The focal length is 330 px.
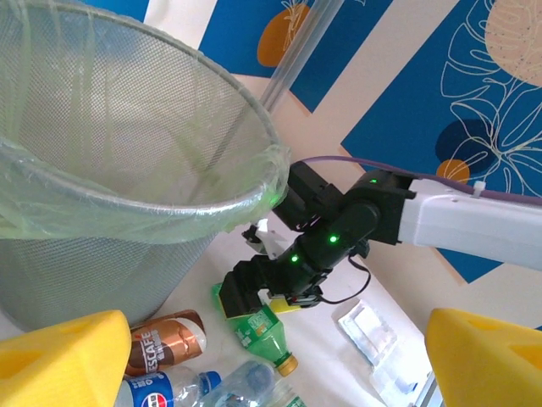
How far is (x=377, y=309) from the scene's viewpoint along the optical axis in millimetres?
676

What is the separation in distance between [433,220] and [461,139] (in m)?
0.420

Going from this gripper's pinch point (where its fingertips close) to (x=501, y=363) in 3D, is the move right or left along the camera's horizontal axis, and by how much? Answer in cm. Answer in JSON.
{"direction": "right", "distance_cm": 4.3}

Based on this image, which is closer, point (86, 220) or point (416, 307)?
point (86, 220)

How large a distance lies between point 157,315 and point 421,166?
1.908ft

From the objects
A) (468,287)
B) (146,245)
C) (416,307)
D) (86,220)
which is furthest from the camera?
(416,307)

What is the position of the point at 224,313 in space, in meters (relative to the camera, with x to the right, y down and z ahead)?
(-0.060, 0.143, 0.431)

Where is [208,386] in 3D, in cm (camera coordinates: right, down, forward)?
(-7.4, 21.5, 38.8)

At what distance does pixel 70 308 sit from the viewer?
1.026ft

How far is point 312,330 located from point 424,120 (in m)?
0.470

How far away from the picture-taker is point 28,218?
193 millimetres

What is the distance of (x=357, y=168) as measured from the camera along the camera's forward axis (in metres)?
0.796

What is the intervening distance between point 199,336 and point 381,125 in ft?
1.910

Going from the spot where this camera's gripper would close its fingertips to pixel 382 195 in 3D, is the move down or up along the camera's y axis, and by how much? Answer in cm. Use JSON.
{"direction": "up", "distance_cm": 4.2}

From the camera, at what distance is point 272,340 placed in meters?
0.454

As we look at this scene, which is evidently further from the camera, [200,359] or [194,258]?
[200,359]

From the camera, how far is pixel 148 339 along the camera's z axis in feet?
1.213

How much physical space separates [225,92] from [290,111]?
1.732ft

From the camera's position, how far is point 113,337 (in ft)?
0.283

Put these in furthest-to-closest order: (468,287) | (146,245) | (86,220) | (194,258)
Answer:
(468,287) > (194,258) > (146,245) > (86,220)

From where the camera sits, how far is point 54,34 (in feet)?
1.016

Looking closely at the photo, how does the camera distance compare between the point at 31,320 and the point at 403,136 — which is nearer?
the point at 31,320

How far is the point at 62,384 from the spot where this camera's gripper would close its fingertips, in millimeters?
52

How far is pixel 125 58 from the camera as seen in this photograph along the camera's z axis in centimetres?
36.6

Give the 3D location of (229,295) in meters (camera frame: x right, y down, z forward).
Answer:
(-0.053, 0.119, 0.428)

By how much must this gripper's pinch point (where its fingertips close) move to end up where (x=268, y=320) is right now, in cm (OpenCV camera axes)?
(-0.6, 12.8, 36.6)
